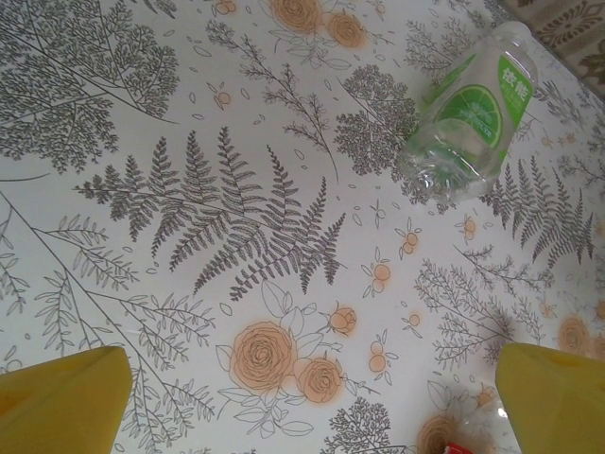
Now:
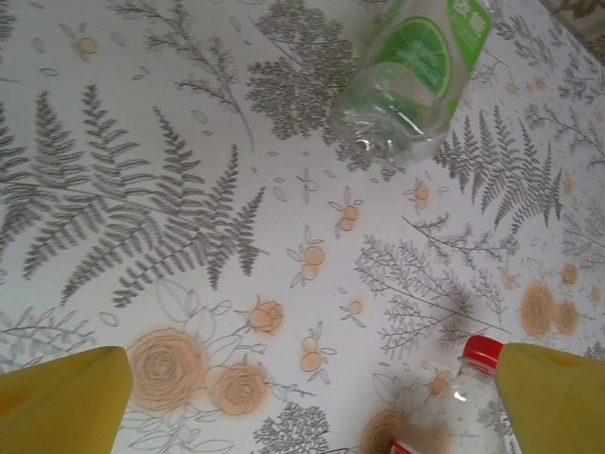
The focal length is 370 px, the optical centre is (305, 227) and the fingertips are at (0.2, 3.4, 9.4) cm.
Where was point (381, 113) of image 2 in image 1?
[444, 158]
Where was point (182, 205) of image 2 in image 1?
[284, 223]
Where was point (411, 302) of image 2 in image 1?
[461, 320]
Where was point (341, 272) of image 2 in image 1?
[403, 289]
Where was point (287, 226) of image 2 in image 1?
[362, 246]
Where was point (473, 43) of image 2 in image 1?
[518, 106]
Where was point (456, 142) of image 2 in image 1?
[498, 185]
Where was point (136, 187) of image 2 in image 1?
[251, 206]
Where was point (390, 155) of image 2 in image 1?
[447, 192]
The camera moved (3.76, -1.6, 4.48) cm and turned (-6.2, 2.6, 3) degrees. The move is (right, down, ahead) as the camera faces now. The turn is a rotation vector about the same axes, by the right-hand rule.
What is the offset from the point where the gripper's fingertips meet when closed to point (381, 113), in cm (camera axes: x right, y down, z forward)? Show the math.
In image 1: (444, 158)
Lens distortion: small
Corrected for the turn = (444, 158) rotated by (6.2, -2.6, -3) degrees = (424, 110)
Shift in x = 424 − 381 = 43 px
Pixels from centre = 424 − 305 = 119 px
Depth = (focal length × move right − pixels from centre × move ahead) ÷ shift = (370 × 3.76 − 119 × 4.48) ÷ 43 = (1391.2 − 533.12) ÷ 43 = 858.08 ÷ 43 = 20.0 cm
Right of the camera = (x − centre x) × depth ÷ focal length = (381 − 305) × 20.0 ÷ 370 = 4.1 cm
Down from the camera = (y − centre y) × depth ÷ focal length = (113 − 227) × 20.0 ÷ 370 = -6.2 cm
Offset = (right, down, depth) − fingertips = (4.1, -6.2, 20.0) − (0.2, 3.4, 9.4) = (3.9, -9.6, 10.6) cm
Is that point where the fingertips would close? no
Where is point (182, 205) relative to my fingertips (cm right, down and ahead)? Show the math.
In image 1: (284, 223)
Lens distortion: small
Corrected for the turn = (284, 223) rotated by (6.2, -2.6, -3) degrees = (266, 184)
Shift in x = 266 − 182 = 84 px
Pixels from centre = 266 − 305 = -39 px
Depth = (focal length × move right − pixels from centre × move ahead) ÷ shift = (370 × 3.76 − (-39) × 4.48) ÷ 84 = (1391.2 − (-174.72)) ÷ 84 = 1565.92 ÷ 84 = 18.6 cm
Right of the camera = (x − centre x) × depth ÷ focal length = (182 − 305) × 18.6 ÷ 370 = -6.2 cm
Down from the camera = (y − centre y) × depth ÷ focal length = (205 − 227) × 18.6 ÷ 370 = -1.1 cm
Offset = (right, down, depth) − fingertips = (-6.2, -1.1, 18.6) − (0.2, 3.4, 9.4) = (-6.4, -4.5, 9.2) cm
Is that point where the fingertips would close? no
